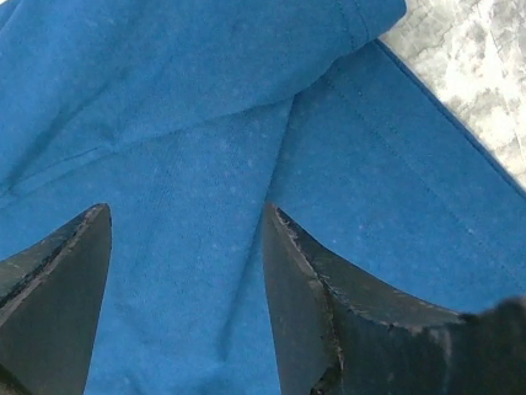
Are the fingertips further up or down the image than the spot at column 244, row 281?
up
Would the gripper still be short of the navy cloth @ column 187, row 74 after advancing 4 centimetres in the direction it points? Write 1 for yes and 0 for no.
1
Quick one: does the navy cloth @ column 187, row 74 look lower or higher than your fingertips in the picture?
higher
